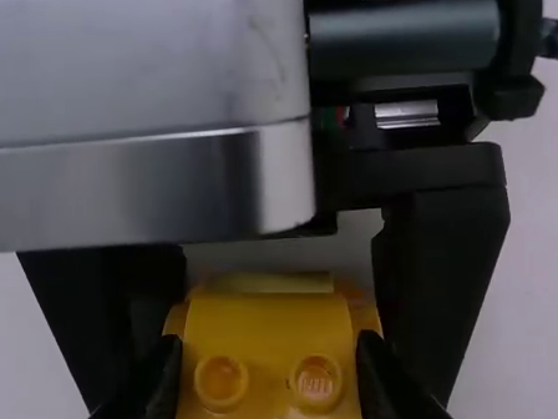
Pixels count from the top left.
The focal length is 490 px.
sensor-to-studded yellow block @ (267, 338) distance: 9.3 centimetres
the spot at (506, 114)/the spot at (547, 282) closer to camera: the spot at (506, 114)
less depth (the spot at (412, 5) vs the spot at (477, 331)): the spot at (412, 5)
the spot at (280, 313) camera distance: 9.6 centimetres
the spot at (166, 400) range from camera: 8.0 centimetres
distance camera to the spot at (427, 233): 9.6 centimetres
Euclidean distance the studded yellow block @ (267, 338) to the spot at (427, 233): 3.7 centimetres
